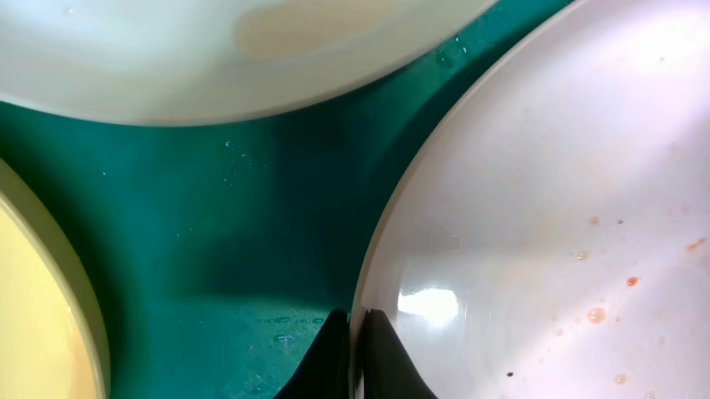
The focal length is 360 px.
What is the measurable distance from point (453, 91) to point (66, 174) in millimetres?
100

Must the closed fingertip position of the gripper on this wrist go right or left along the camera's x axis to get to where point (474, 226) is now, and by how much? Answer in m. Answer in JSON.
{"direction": "right", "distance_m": 0.032}

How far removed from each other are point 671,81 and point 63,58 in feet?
0.462

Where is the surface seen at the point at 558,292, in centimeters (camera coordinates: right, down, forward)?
(5.8, 2.6, 10.3)

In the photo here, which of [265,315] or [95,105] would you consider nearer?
[95,105]

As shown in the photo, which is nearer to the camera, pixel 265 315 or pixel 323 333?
pixel 323 333

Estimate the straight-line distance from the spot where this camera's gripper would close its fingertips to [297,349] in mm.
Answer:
24

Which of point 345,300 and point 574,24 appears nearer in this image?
point 574,24

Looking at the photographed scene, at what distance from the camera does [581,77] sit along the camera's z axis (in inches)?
3.42

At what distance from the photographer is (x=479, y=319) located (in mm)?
103

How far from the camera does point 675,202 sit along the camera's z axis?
97 mm

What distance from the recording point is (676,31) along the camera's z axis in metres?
0.086

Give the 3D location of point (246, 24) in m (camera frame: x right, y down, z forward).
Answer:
(-0.025, -0.040, 0.081)

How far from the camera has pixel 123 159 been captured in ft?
0.296

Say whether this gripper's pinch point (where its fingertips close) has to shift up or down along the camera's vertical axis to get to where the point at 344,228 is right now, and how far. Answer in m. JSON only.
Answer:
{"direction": "up", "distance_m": 0.026}

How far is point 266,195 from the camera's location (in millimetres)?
95

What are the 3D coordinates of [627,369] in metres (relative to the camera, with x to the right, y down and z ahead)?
(0.084, 0.053, 0.111)

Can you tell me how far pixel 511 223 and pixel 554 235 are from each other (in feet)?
0.044

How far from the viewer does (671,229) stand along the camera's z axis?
10.0cm

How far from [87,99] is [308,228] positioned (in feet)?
0.185

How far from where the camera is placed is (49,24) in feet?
0.255

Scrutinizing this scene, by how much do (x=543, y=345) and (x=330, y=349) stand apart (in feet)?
0.237

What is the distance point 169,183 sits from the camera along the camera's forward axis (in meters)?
0.093

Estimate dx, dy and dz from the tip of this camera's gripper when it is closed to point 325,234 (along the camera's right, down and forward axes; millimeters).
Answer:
(-8, -25, 3)

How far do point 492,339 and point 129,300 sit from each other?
105 mm
